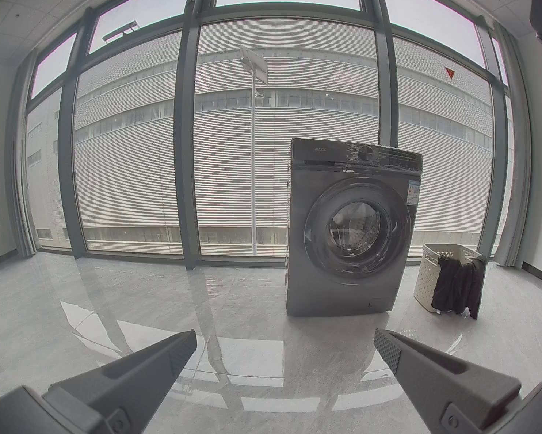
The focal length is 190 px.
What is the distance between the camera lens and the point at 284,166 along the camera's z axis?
4.467 ft

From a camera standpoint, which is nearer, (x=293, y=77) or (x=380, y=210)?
(x=380, y=210)

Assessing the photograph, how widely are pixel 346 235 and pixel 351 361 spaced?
0.539 meters

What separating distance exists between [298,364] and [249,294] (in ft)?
1.797

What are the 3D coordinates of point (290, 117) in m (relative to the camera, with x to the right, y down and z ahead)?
(0.134, -0.719, 1.289)

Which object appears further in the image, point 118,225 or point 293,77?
point 118,225

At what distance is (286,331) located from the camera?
0.785m

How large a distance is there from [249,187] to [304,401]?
4.268 feet

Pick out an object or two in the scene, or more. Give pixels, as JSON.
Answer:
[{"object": "round screw", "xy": [119, 422]}]

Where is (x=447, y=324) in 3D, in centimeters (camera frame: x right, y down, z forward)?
(95.4, 55.9, 67.2)

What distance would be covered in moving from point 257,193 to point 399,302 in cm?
121.5

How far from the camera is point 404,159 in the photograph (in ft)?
2.223

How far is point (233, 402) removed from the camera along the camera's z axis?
0.448m

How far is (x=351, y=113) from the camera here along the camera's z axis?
4.109ft

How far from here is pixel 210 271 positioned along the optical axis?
54.58 inches

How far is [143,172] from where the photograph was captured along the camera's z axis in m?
1.426

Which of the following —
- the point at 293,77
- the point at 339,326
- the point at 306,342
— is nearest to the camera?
the point at 306,342

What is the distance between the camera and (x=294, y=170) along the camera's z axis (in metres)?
0.720
